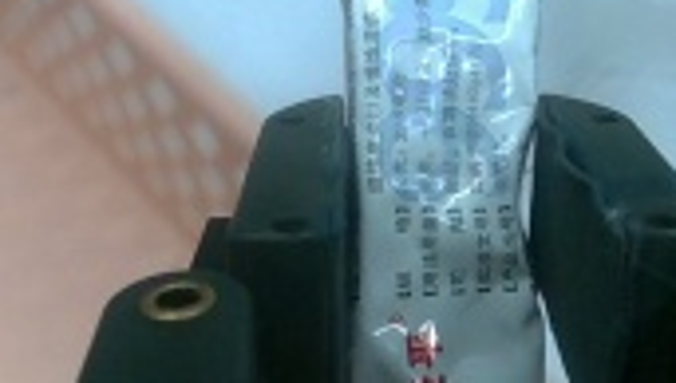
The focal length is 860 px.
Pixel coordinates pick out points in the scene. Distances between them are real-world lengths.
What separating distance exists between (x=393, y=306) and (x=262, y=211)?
0.021 m

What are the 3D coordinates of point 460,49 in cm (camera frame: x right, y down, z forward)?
(1.3, -1.5, 9.3)

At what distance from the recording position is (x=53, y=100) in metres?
0.273

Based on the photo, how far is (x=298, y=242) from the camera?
0.254 ft

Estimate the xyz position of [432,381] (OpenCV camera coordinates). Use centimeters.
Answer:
(1.1, 2.1, 9.5)

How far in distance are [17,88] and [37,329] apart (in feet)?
0.273

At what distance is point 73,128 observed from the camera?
268mm

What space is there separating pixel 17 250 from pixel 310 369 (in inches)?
7.39

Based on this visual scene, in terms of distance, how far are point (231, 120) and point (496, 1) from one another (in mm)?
84

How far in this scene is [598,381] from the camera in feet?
0.265

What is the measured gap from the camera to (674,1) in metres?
0.289

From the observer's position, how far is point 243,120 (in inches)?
6.58

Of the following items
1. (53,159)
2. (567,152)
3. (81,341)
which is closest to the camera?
(567,152)

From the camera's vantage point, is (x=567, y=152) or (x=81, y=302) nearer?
(x=567, y=152)

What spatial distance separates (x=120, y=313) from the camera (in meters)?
0.074

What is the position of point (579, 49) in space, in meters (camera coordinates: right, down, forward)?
(0.080, -0.047, 0.280)

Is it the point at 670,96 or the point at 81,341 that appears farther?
the point at 670,96

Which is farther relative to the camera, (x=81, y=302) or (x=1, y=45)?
(x=1, y=45)

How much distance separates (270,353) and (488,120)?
0.113 ft

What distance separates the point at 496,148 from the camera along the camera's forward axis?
92 mm

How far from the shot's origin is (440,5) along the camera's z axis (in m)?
0.093

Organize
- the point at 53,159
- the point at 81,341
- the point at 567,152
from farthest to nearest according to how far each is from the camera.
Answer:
the point at 53,159 > the point at 81,341 > the point at 567,152

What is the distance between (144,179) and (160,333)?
0.176m
